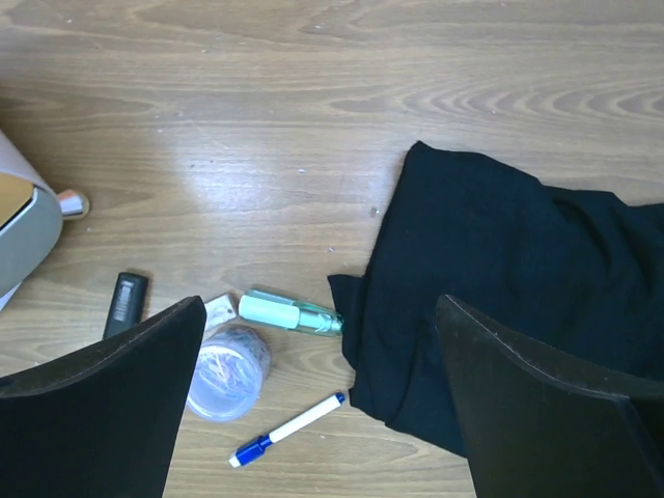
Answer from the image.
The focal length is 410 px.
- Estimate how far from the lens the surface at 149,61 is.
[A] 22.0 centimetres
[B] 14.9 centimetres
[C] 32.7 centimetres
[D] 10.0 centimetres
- [C]
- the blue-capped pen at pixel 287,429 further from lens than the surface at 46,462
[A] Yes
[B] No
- [A]
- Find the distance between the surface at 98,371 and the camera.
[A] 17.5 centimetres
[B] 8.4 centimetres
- [B]
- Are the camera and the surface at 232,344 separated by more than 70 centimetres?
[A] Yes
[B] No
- [B]
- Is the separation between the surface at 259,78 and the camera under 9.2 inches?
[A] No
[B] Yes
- [A]
